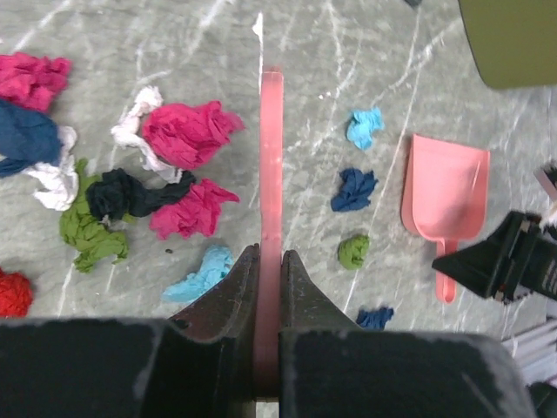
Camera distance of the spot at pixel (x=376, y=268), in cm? 45.5cm.
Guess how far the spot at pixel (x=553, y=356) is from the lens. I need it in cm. 71.3cm.
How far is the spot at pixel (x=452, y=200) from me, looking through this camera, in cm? 51.2cm.
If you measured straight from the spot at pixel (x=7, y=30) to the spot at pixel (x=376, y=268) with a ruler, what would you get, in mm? 411mm.
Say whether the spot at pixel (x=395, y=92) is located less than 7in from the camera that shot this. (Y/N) N.
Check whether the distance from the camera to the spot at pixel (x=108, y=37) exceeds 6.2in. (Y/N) Y.
